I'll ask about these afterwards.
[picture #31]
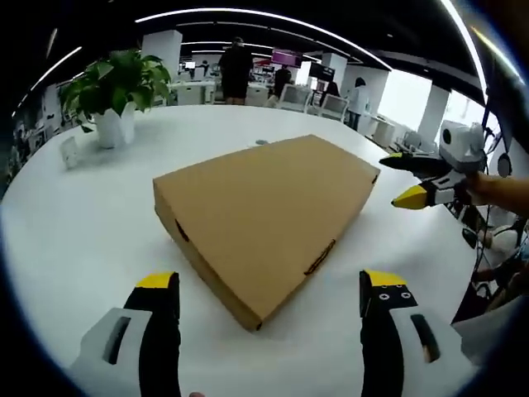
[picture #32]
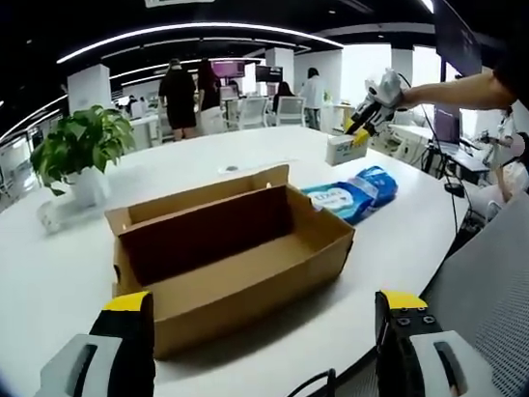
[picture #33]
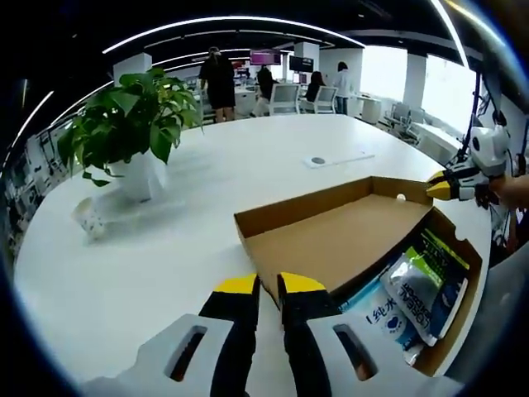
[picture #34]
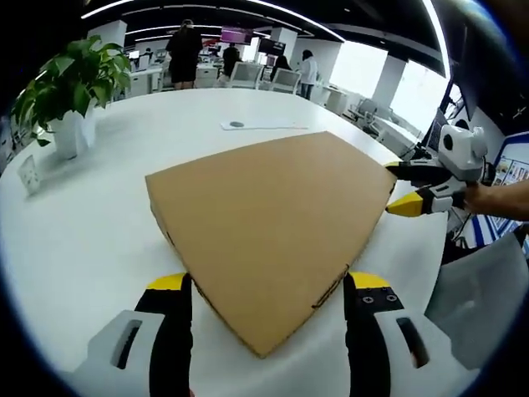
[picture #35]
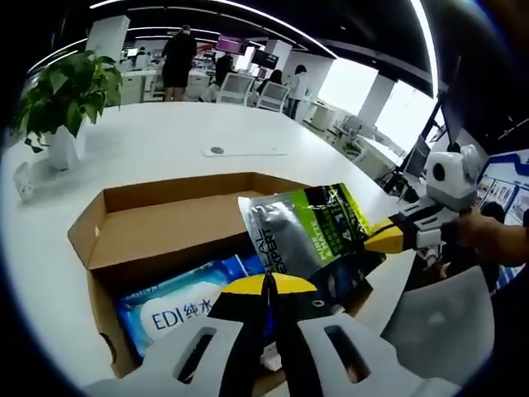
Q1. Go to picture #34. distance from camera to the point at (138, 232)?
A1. Roughly 0.18 meters.

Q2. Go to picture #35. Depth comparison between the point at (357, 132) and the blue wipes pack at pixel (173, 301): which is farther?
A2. The point at (357, 132).

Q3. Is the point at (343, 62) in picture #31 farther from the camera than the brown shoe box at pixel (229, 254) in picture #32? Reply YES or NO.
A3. YES.

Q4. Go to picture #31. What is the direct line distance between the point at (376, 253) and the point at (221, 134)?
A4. Roughly 0.50 meters.

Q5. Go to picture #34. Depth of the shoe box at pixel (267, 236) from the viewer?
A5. Roughly 0.11 meters.

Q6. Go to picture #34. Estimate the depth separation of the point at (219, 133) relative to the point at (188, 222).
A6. Roughly 0.30 meters.

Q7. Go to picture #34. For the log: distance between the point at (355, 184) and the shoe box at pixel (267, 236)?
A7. Roughly 0.12 meters.

